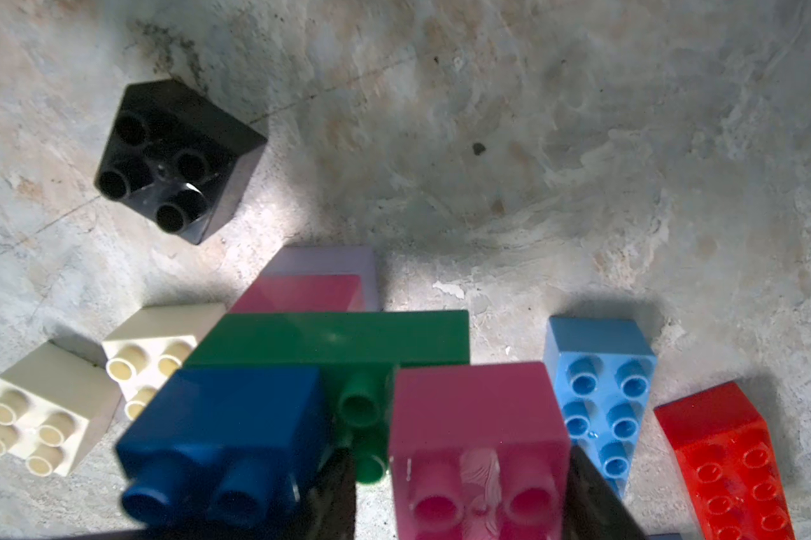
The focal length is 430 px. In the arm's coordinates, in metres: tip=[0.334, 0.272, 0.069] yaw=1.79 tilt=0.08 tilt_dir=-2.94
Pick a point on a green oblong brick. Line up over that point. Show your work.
Green oblong brick: at (336, 336)
Spot straight below the gripper: (451, 469)
Error right in the image ≈ -0.026 m
Error up in the image ≈ 0.024 m
Image right, in the arm's axes = (cos(yaw), sin(yaw)) = (cos(1.79), sin(1.79)) = (-0.217, 0.976)
Image up, in the arm's axes = (-sin(yaw), cos(yaw)) = (-0.976, -0.217)
Move = error right × image right + error up × image up = -0.026 × (-0.217, 0.976) + 0.024 × (-0.976, -0.217) = (-0.018, -0.031) m
New position = tip + move = (0.334, 0.272) + (-0.018, -0.031) = (0.316, 0.241) m
Length of the move = √((-0.018)² + (-0.031)²) = 0.036 m
Already lined up (within 0.02 m)? 0.036 ≥ 0.02, so no
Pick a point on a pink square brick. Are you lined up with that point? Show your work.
Pink square brick: at (478, 430)
Spot straight below the gripper: (451, 469)
Error right in the image ≈ 0.004 m
Error up in the image ≈ 0.025 m
Image right, in the arm's axes = (cos(yaw), sin(yaw)) = (cos(1.79), sin(1.79)) = (-0.217, 0.976)
Image up, in the arm's axes = (-sin(yaw), cos(yaw)) = (-0.976, -0.217)
Move = error right × image right + error up × image up = 0.004 × (-0.217, 0.976) + 0.025 × (-0.976, -0.217) = (-0.025, -0.002) m
New position = tip + move = (0.334, 0.272) + (-0.025, -0.002) = (0.309, 0.270) m
Length of the move = √((-0.025)² + (-0.002)²) = 0.025 m
Lined up (within 0.02 m)? 0.025 ≥ 0.02, so no
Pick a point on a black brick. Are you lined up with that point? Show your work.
Black brick: at (181, 160)
Spot straight below the gripper: (451, 469)
Error right in the image ≈ -0.071 m
Error up in the image ≈ 0.056 m
Image right, in the arm's axes = (cos(yaw), sin(yaw)) = (cos(1.79), sin(1.79)) = (-0.217, 0.976)
Image up, in the arm's axes = (-sin(yaw), cos(yaw)) = (-0.976, -0.217)
Move = error right × image right + error up × image up = -0.071 × (-0.217, 0.976) + 0.056 × (-0.976, -0.217) = (-0.039, -0.081) m
New position = tip + move = (0.334, 0.272) + (-0.039, -0.081) = (0.295, 0.191) m
Length of the move = √((-0.039)² + (-0.081)²) = 0.090 m
Lined up (within 0.02 m)? 0.090 ≥ 0.02, so no
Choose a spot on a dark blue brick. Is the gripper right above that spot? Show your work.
Dark blue brick: at (223, 424)
Spot straight below the gripper: (451, 469)
Error right in the image ≈ -0.041 m
Error up in the image ≈ 0.022 m
Image right, in the arm's axes = (cos(yaw), sin(yaw)) = (cos(1.79), sin(1.79)) = (-0.217, 0.976)
Image up, in the arm's axes = (-sin(yaw), cos(yaw)) = (-0.976, -0.217)
Move = error right × image right + error up × image up = -0.041 × (-0.217, 0.976) + 0.022 × (-0.976, -0.217) = (-0.013, -0.045) m
New position = tip + move = (0.334, 0.272) + (-0.013, -0.045) = (0.321, 0.227) m
Length of the move = √((-0.013)² + (-0.045)²) = 0.047 m
Lined up (within 0.02 m)? 0.047 ≥ 0.02, so no
